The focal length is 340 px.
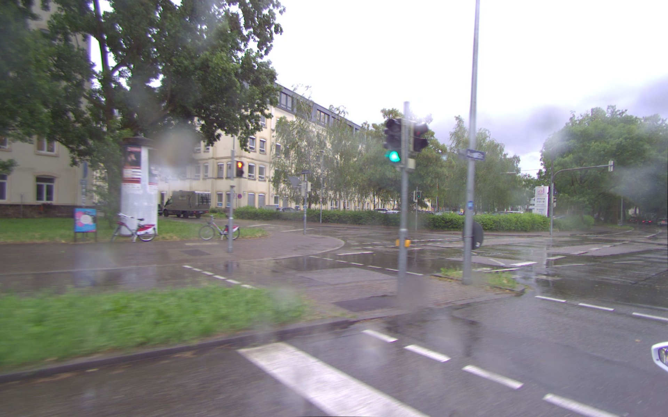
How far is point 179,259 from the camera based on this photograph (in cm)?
1013

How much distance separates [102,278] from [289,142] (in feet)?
74.5

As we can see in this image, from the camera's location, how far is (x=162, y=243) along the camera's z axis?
42.6 feet

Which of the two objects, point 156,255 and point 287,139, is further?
point 287,139

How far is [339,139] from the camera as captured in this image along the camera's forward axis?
36.4 metres

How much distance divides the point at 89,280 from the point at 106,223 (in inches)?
293

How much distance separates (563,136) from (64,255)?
48579mm

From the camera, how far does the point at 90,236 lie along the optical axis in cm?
1322

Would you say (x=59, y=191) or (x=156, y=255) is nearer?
(x=156, y=255)

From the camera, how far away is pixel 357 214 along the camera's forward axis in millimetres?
33415

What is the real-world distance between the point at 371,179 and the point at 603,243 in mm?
16287

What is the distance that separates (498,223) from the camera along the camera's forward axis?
93.5 ft

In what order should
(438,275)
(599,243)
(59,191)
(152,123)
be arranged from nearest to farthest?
1. (438,275)
2. (599,243)
3. (152,123)
4. (59,191)

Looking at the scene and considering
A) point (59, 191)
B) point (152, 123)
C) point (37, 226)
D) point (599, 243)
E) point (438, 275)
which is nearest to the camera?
point (438, 275)

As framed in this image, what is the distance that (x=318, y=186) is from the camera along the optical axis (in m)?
37.3

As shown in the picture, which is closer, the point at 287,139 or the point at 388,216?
the point at 388,216

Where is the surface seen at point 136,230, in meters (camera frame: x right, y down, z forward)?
(-7.88, 0.76, 13.48)

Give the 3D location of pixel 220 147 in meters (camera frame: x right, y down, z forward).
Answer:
(-15.88, -8.35, 47.00)

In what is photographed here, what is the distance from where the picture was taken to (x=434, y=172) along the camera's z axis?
2913 cm

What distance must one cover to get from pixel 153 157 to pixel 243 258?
23.4 ft

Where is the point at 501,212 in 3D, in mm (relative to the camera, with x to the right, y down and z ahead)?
(14135, 94, 29316)

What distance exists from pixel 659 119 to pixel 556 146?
3877 centimetres

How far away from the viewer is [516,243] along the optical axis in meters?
29.2
